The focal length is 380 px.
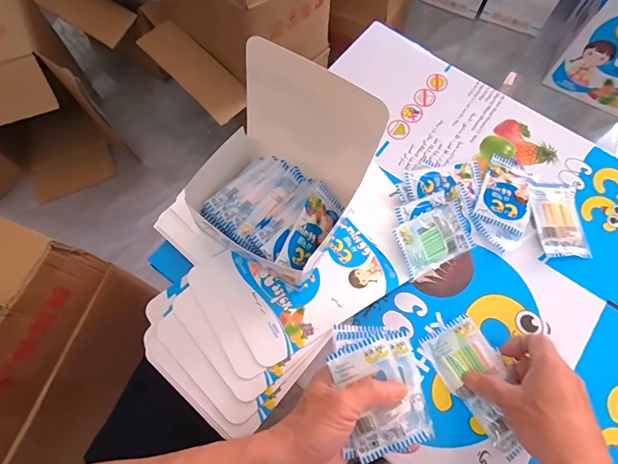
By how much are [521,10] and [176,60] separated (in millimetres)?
1190

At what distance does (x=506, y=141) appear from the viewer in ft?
1.74

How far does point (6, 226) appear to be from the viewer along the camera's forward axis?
2.057ft

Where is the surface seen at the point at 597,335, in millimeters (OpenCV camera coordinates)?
(335, 120, 443)

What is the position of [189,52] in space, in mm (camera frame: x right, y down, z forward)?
(-343, -517, 1097)

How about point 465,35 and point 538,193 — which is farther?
point 465,35

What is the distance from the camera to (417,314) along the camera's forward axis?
45.2cm

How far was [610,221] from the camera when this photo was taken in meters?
0.49

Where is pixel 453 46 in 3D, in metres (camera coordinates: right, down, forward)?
(0.548, -0.705, 1.450)

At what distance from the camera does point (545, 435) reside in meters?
0.32

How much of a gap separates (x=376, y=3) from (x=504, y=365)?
0.97 meters

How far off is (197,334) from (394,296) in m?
0.23

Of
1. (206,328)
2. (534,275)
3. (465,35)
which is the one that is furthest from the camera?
(465,35)

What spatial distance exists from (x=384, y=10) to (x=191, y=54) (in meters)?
0.56

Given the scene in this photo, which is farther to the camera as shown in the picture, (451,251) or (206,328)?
(451,251)

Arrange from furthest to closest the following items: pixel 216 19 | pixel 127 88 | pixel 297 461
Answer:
pixel 127 88 > pixel 216 19 > pixel 297 461

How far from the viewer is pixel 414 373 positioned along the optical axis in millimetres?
366

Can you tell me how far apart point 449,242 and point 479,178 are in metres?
0.10

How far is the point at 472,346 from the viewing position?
1.380ft

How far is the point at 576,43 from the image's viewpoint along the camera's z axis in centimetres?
115.5

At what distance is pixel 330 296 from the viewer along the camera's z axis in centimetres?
42.9

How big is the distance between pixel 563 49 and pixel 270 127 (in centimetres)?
129.0
